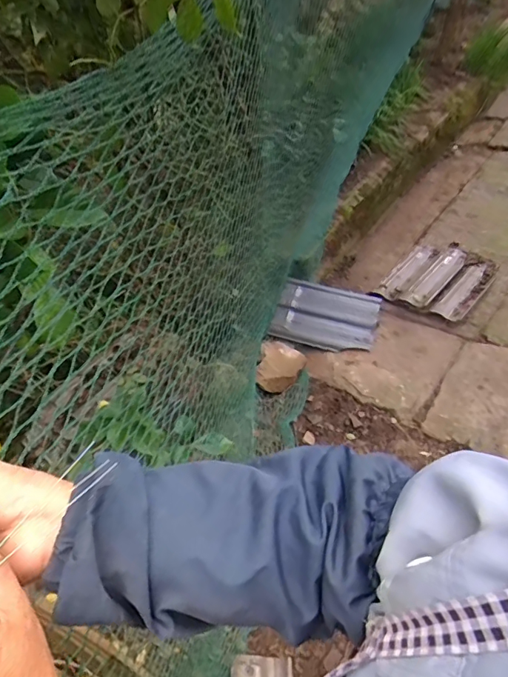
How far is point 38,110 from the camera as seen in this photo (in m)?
0.349

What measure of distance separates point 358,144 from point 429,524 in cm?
239.4

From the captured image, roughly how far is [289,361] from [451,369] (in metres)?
0.599

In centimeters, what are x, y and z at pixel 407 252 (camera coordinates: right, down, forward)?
(76.4, -42.9, 232.6)

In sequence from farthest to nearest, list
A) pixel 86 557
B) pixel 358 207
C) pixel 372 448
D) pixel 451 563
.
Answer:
pixel 358 207 → pixel 372 448 → pixel 86 557 → pixel 451 563

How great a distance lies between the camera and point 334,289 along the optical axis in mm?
2029

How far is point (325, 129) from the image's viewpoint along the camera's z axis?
226.7cm

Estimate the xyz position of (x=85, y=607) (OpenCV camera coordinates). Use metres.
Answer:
(-0.097, 0.155, 0.270)

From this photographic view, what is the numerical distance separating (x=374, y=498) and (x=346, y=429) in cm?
129.2

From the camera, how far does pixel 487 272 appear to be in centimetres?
201.6

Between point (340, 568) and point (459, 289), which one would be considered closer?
point (340, 568)

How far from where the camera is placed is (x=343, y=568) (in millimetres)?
283

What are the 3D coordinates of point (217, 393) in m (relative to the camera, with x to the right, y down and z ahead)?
(-0.124, 0.187, 1.589)

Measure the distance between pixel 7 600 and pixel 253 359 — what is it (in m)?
1.584

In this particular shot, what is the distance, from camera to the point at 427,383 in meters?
1.695

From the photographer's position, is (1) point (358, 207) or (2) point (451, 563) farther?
(1) point (358, 207)

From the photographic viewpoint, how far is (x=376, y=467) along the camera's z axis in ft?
1.066

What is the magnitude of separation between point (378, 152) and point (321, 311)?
3.537 ft

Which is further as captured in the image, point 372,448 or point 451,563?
point 372,448

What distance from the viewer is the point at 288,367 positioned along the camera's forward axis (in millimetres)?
1699

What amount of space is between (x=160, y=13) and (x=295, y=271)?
5.183ft

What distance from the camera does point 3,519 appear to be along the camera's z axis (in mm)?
279

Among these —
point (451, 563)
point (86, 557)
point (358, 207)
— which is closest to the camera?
point (451, 563)
